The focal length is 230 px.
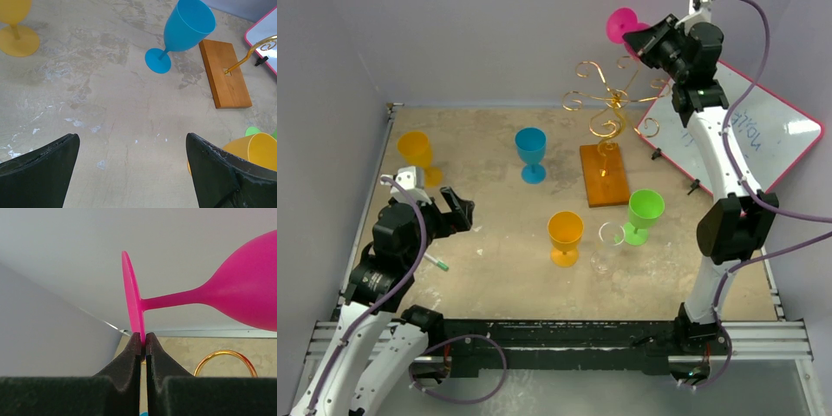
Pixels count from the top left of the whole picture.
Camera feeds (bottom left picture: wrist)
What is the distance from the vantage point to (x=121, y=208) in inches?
13.47

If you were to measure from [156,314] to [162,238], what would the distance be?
338 millimetres

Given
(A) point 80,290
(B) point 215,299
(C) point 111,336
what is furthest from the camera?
(C) point 111,336

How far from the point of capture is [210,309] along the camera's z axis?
0.534 meters

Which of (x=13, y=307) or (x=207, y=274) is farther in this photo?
(x=13, y=307)

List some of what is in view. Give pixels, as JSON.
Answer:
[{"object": "rack", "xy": [226, 354]}]

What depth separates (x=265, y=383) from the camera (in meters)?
0.033

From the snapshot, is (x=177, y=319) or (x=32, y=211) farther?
(x=177, y=319)

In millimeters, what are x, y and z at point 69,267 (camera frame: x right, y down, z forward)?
(-181, -116, 598)

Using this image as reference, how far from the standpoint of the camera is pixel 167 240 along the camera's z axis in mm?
370

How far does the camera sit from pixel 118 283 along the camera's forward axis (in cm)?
58.4

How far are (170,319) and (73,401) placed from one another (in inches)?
25.86

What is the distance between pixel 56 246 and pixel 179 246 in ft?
0.969

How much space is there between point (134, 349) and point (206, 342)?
54.8cm

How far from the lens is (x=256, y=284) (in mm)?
126

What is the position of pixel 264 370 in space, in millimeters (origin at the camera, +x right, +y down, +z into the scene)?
(270, 125, 472)

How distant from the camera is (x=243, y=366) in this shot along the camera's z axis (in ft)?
1.678

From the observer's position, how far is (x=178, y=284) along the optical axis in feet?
1.582
